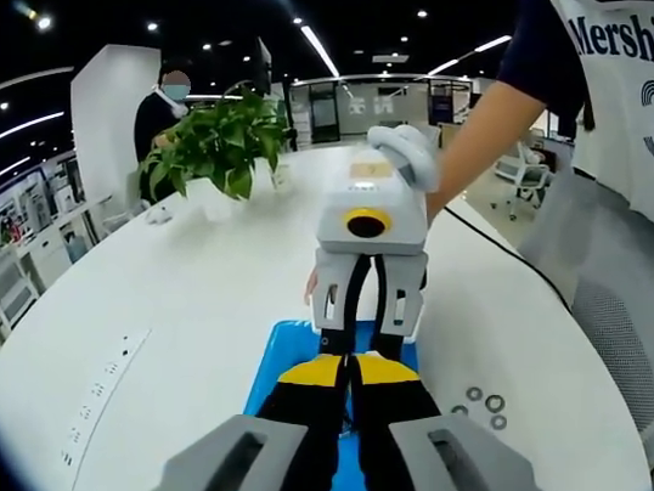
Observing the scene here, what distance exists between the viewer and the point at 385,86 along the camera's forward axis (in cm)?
467.8

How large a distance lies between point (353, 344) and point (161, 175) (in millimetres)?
539

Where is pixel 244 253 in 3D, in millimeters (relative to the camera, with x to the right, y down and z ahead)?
(-153, 15, 462)

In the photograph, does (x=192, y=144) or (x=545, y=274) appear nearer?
(x=545, y=274)

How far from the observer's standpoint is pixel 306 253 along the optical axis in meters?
0.438

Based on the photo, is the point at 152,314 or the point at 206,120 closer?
the point at 152,314

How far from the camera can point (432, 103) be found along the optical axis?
15.459 ft

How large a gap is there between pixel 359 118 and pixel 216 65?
3117 millimetres

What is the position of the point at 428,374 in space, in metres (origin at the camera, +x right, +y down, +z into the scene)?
(0.093, 0.123, 0.205)

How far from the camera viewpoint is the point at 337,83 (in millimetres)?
4714

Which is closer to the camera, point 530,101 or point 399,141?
point 399,141

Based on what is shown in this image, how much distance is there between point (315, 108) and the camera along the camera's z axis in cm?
495.0

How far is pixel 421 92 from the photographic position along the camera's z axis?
15.308 ft

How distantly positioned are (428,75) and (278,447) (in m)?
6.337

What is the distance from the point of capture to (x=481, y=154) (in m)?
0.241

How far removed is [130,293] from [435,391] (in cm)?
50.5

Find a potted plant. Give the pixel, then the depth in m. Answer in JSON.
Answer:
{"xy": [223, 142], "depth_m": 0.487}

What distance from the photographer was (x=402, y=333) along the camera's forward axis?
163 millimetres
